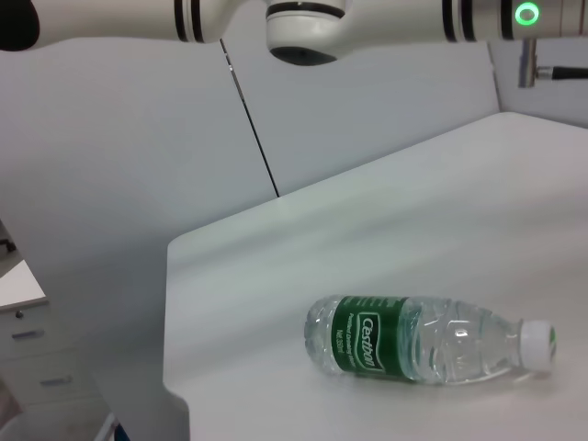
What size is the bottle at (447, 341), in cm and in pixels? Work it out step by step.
Actual span: about 17.7 cm
Edge pixels: (305, 332), (555, 348)
Apparent span = sqrt((555 - 305)^2 + (348 - 332)^2) = 251 px
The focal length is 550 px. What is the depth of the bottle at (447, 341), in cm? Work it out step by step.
Distance from the camera = focal length * actual span / apparent span = 550 * 17.7 / 251 = 38.8 cm
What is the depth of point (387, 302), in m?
0.417
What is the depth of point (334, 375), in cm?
45.5
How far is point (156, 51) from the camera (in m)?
0.807
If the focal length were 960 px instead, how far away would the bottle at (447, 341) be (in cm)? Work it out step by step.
Distance from the camera = focal length * actual span / apparent span = 960 * 17.7 / 251 = 67.7 cm
